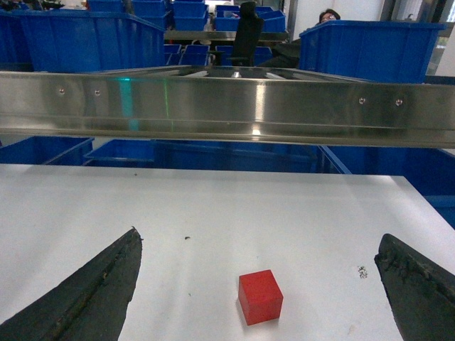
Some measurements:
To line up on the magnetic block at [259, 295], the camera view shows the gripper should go down.
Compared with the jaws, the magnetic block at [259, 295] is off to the right.
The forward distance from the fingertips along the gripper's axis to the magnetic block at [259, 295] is 10 centimetres.
